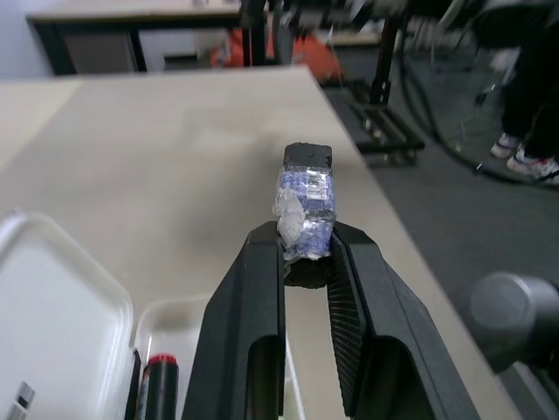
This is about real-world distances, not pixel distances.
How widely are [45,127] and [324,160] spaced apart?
42.3cm

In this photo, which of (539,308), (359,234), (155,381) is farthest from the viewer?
(539,308)

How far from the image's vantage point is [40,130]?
0.398m

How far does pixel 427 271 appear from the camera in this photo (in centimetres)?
22.6

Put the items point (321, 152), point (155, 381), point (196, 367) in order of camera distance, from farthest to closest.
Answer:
point (155, 381)
point (321, 152)
point (196, 367)

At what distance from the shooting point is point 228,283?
0.231 ft

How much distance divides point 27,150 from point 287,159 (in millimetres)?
368

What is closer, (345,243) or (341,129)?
(345,243)

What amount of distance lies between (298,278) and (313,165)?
38mm

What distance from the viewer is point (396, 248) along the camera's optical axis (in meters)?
0.242

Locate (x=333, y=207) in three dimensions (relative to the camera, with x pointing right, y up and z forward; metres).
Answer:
(0.015, 0.001, 0.094)

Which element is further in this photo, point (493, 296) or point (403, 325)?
point (493, 296)

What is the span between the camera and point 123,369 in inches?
6.12

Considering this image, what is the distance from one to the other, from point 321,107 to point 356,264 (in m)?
0.406

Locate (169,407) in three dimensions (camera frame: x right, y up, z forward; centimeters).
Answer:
(-5.0, -8.9, 15.6)

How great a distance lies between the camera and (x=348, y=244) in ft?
0.257

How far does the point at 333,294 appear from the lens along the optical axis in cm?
8.3

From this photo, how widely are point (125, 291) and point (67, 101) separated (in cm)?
39.0

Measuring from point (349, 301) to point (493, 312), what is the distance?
0.359 metres

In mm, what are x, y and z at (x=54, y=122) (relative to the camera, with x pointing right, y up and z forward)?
(-273, 108, 416)

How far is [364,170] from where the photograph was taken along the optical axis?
321 millimetres

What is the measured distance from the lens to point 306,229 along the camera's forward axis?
0.088 metres

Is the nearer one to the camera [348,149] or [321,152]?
[321,152]
